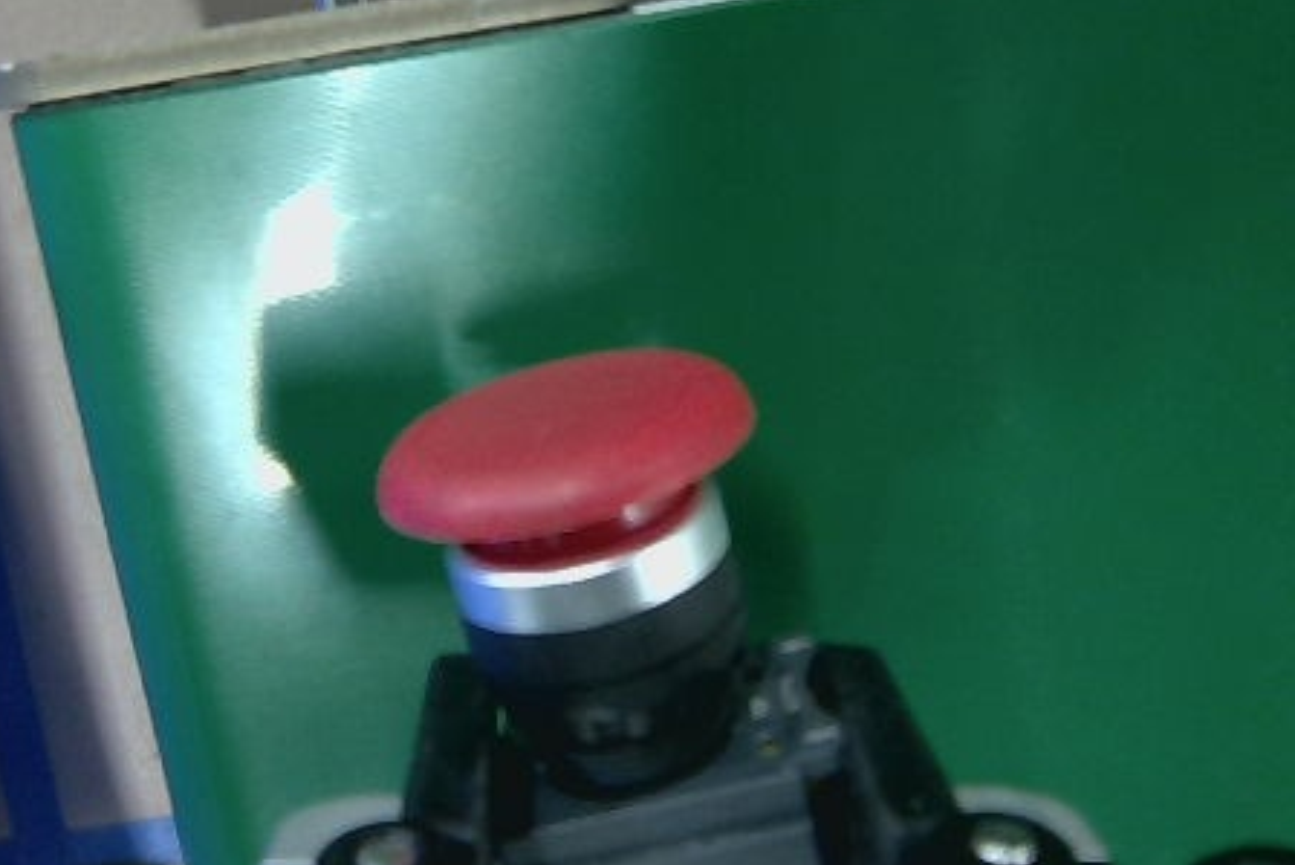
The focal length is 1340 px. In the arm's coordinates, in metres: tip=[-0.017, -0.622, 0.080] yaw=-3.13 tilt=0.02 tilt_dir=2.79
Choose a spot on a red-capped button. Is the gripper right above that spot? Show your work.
Red-capped button: pixel (559, 446)
Where the gripper would land: (662, 663)
Error right in the image ≈ -0.014 m
Error up in the image ≈ 0.038 m
Image right, in the arm's axes = (cos(yaw), sin(yaw)) = (cos(-3.13), sin(-3.13)) = (-1.000, -0.012)
Image up, in the arm's axes = (-sin(yaw), cos(yaw)) = (0.012, -1.000)
Move = error right × image right + error up × image up = -0.014 × (-1.000, -0.012) + 0.038 × (0.012, -1.000) = (0.014, -0.038) m
Target = tip + move = (-0.017, -0.622) + (0.014, -0.038) = (-0.003, -0.660) m
Distance to move = √(0.014² + (-0.038)²) = 0.040 m
Lined up (within 0.02 m)? 0.040 ≥ 0.02, so no
